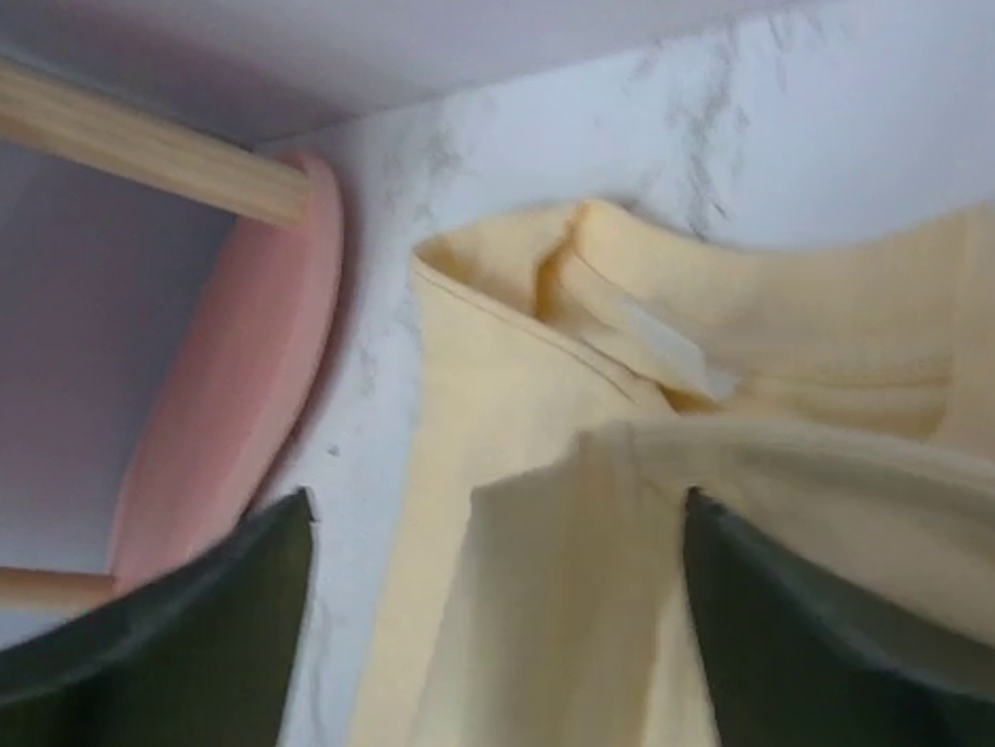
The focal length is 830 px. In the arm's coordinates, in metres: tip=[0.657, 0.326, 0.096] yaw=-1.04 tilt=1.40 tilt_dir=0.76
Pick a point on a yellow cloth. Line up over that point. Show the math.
Yellow cloth: pixel (943, 406)
Going straight down, the gripper lands at: (662, 550)
Gap right in the picture ≈ 0.053 m
Gap up in the picture ≈ 0.021 m
Picture right, in the arm's axes = (cos(yaw), sin(yaw)) = (cos(-1.04), sin(-1.04)) = (0.506, -0.862)
Picture up, in the arm's axes = (-sin(yaw), cos(yaw)) = (0.862, 0.506)
Move = gap right × picture right + gap up × picture up = 0.053 × (0.506, -0.862) + 0.021 × (0.862, 0.506) = (0.045, -0.035) m
Target = tip + move = (0.657, 0.326) + (0.045, -0.035) = (0.702, 0.291) m
Distance to move = √(0.045² + (-0.035)²) = 0.057 m
Lined up already (within 0.02 m)? 0.057 ≥ 0.02, so no
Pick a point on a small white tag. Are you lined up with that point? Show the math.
Small white tag: pixel (673, 349)
Going straight down, the gripper lands at: (662, 550)
Gap right in the picture ≈ -0.008 m
Gap up in the picture ≈ 0.057 m
Picture right, in the arm's axes = (cos(yaw), sin(yaw)) = (cos(-1.04), sin(-1.04)) = (0.506, -0.862)
Picture up, in the arm's axes = (-sin(yaw), cos(yaw)) = (0.862, 0.506)
Move = gap right × picture right + gap up × picture up = -0.008 × (0.506, -0.862) + 0.057 × (0.862, 0.506) = (0.045, 0.036) m
Target = tip + move = (0.657, 0.326) + (0.045, 0.036) = (0.702, 0.362) m
Distance to move = √(0.045² + 0.036²) = 0.058 m
Lined up (within 0.02 m)? 0.058 ≥ 0.02, so no
